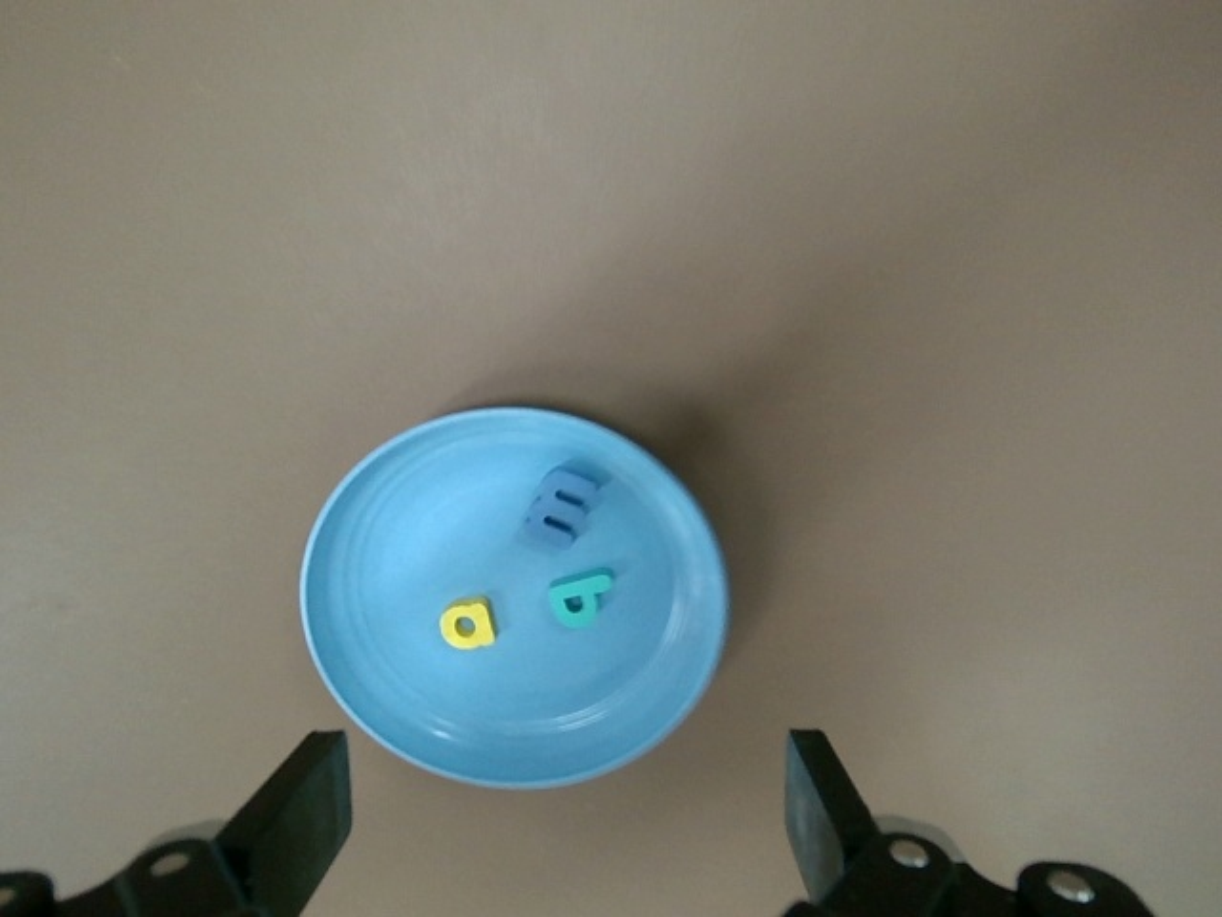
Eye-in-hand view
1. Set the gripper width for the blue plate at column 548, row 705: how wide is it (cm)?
Close to 20cm.
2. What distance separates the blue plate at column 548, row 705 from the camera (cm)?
38cm.
